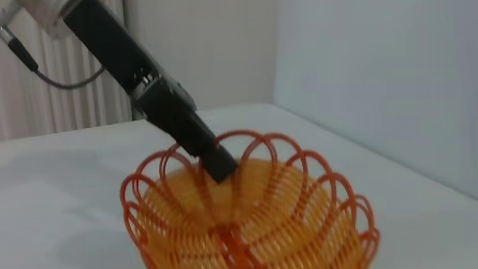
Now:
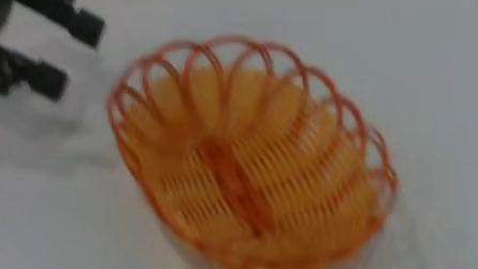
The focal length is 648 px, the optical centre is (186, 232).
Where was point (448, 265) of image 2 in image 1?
out of view
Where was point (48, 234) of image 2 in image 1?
out of view
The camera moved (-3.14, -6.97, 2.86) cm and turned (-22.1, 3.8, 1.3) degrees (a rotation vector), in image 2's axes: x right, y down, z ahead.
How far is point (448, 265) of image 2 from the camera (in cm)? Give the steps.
Same point in image 1: out of view, so can't triangulate
Depth by eye: about 33.5 cm
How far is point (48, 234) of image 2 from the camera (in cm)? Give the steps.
Same point in image 1: out of view, so can't triangulate
Depth by eye: about 35.1 cm
